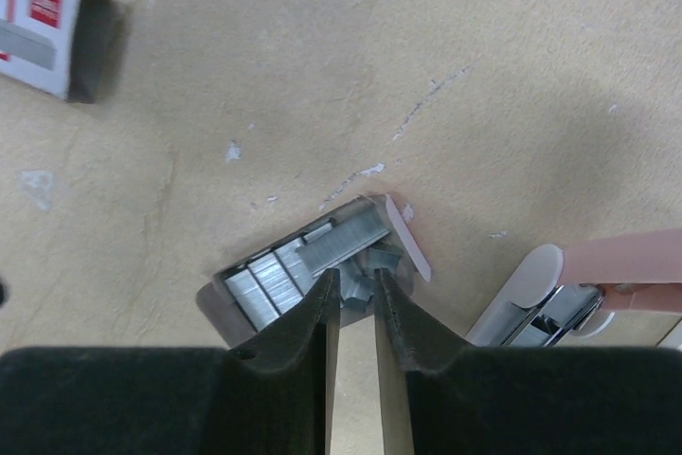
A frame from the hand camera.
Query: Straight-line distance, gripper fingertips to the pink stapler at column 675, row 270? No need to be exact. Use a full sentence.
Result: The separation between the fingertips and the pink stapler at column 675, row 270 measures 9cm.
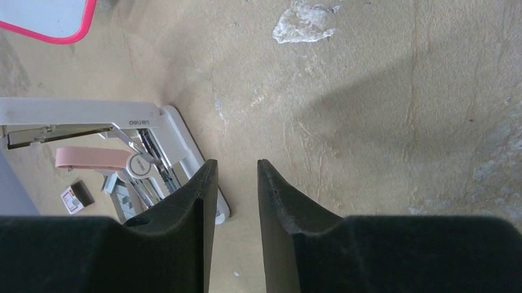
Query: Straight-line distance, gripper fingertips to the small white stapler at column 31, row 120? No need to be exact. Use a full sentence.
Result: The separation between the fingertips and the small white stapler at column 31, row 120 measures 12cm.
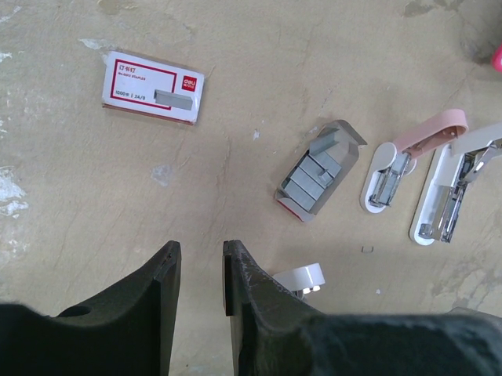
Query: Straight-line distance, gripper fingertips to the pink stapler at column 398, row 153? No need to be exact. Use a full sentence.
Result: The separation between the fingertips and the pink stapler at column 398, row 153 measures 23cm.
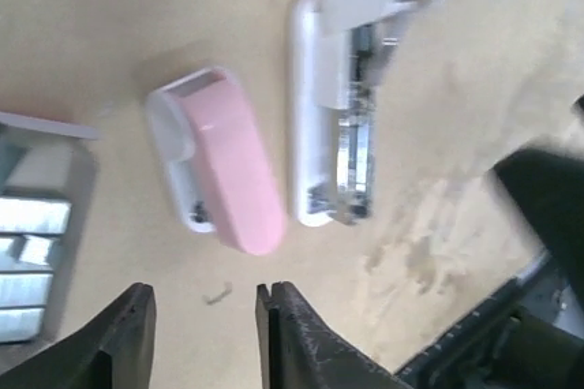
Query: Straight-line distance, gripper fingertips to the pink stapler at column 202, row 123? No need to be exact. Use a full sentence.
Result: The separation between the fingertips and the pink stapler at column 202, row 123 measures 6cm.
